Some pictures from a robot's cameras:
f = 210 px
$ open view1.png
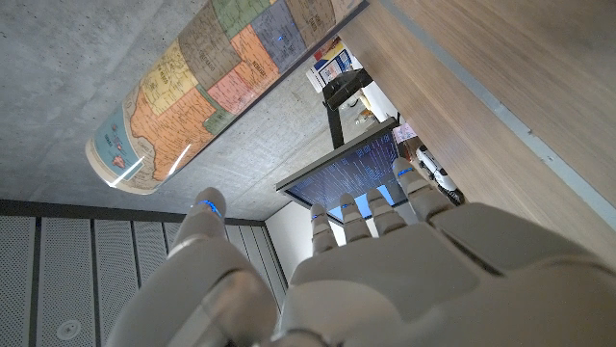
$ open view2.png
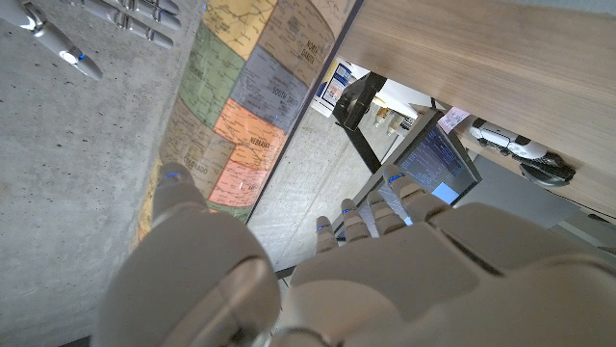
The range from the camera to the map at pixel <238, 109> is 18.1 cm.
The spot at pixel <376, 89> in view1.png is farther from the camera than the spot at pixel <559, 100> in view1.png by 71.5 cm.
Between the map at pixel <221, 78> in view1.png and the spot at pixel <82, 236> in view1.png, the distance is 148.6 cm.
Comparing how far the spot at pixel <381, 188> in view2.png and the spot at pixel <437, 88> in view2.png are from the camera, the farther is the spot at pixel <381, 188> in view2.png.
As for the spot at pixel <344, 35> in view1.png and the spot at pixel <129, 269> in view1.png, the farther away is the spot at pixel <129, 269> in view1.png.
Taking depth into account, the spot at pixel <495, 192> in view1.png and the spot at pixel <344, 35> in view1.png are 48.2 cm apart.
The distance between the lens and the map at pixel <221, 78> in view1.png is 26.7 cm.
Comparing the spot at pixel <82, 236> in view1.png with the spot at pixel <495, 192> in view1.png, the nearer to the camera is the spot at pixel <495, 192> in view1.png.
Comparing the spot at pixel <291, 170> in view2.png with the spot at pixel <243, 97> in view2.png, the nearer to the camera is the spot at pixel <243, 97> in view2.png.
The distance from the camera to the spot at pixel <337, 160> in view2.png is 165.6 cm.
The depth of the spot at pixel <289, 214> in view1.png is 253.7 cm.
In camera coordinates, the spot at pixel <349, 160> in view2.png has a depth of 177.2 cm.
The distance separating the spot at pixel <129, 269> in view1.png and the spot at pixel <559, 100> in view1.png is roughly 172.7 cm.
